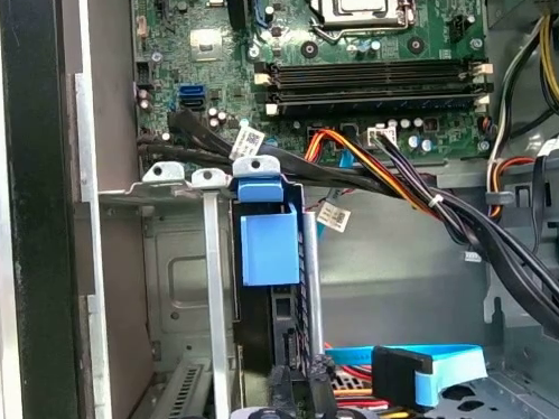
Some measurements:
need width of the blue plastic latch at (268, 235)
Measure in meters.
around 0.021 m
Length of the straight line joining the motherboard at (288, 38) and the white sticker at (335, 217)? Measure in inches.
around 5.2 in
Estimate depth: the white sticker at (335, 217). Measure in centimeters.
around 26.5 cm
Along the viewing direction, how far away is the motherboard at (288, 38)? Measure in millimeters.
around 305 mm
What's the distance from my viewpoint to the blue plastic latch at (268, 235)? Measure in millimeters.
around 164 mm
